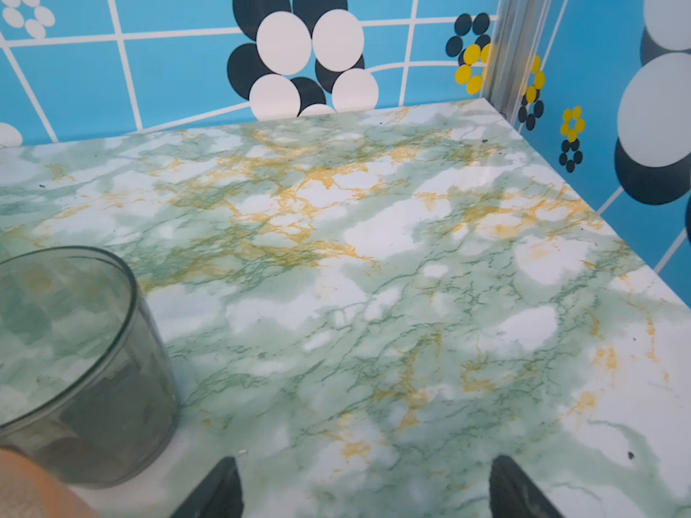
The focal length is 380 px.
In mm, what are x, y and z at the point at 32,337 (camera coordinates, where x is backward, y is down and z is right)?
(-167, 31, -133)

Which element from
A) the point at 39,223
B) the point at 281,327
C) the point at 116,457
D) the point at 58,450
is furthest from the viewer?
the point at 39,223

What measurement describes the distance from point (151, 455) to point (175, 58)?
35.6 centimetres

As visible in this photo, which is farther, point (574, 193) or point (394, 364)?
point (574, 193)

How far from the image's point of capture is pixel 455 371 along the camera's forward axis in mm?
201

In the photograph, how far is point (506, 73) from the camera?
1.411ft

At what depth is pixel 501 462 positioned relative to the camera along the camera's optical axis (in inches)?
3.53

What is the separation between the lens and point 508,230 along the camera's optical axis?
0.899 ft

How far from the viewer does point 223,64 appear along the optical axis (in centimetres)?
39.8

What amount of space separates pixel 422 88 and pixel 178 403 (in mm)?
408

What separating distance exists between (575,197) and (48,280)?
34.3 centimetres

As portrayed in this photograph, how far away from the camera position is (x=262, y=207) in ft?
0.98

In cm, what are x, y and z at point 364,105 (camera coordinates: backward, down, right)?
(-45.1, -17.3, 2.5)

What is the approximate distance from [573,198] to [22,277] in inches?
13.73

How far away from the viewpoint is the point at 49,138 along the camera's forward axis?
41.2cm

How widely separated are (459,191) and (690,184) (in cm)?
16.8

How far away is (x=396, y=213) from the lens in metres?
0.29

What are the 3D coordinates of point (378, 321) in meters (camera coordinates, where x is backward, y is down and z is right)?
(-0.224, 0.035, 0.022)

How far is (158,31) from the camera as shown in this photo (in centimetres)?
37.1

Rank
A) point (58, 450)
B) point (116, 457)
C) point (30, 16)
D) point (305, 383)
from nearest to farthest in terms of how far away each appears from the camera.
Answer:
point (58, 450)
point (116, 457)
point (305, 383)
point (30, 16)

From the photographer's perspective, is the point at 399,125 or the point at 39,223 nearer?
the point at 39,223

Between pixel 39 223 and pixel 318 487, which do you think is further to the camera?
pixel 39 223

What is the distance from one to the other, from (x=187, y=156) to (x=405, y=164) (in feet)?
0.65
